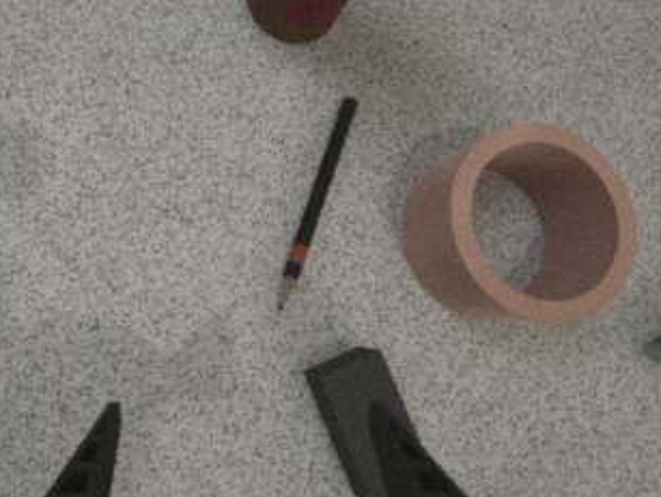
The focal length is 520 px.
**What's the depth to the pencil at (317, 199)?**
276 mm.

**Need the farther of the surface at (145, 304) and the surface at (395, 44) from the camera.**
The surface at (395, 44).

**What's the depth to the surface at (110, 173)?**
247 mm.

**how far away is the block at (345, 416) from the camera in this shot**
248 mm.

